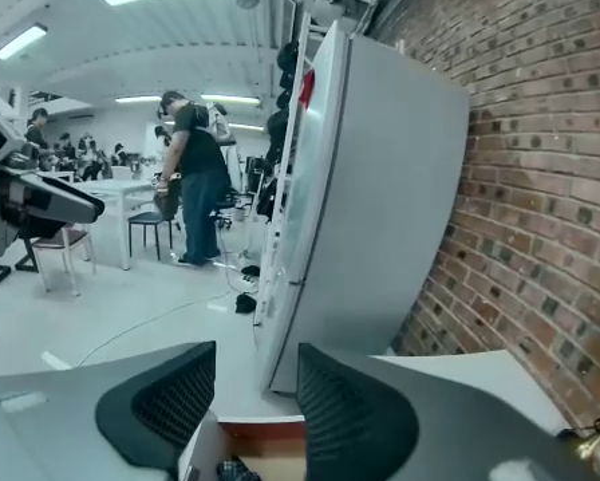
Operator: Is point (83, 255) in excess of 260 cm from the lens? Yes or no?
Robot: No
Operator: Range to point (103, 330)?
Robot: That's 78.0 cm.
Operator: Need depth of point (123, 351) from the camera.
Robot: It's about 73.7 cm away.
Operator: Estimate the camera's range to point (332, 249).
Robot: I'd say 65.5 cm.
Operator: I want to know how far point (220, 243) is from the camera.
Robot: Point (220, 243) sits about 245.4 cm away.
